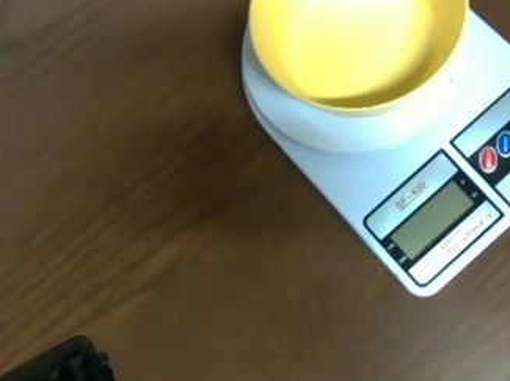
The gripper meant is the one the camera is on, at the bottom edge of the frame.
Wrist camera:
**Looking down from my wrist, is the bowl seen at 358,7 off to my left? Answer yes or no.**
no

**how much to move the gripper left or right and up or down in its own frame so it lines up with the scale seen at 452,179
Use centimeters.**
7.6 centimeters to the right and 5.8 centimeters down

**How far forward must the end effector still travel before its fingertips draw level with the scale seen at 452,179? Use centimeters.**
21.4 centimeters

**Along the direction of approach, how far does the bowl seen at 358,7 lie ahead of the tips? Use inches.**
10.5 inches

